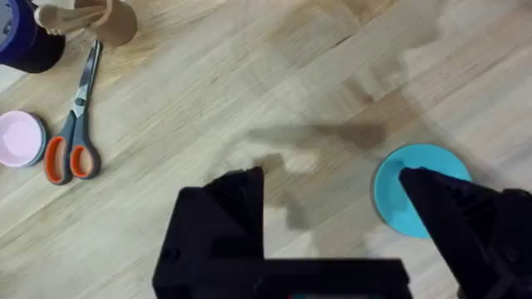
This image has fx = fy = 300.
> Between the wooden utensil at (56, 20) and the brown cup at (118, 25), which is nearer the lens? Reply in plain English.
Should be the wooden utensil.
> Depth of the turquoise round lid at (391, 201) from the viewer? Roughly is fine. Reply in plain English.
About 38 cm from the camera.
